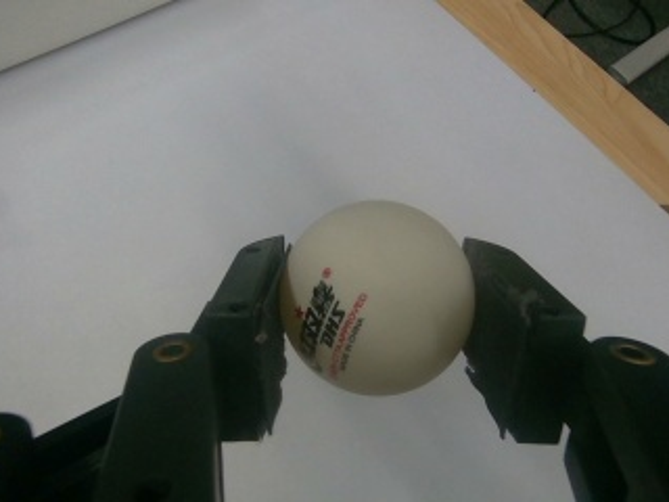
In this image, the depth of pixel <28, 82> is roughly 297 millimetres.
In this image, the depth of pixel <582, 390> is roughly 70 millimetres.
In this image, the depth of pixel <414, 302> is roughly 81 millimetres.
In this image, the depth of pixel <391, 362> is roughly 82 millimetres.
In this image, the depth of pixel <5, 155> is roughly 277 millimetres.
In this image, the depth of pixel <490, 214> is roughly 314 millimetres.
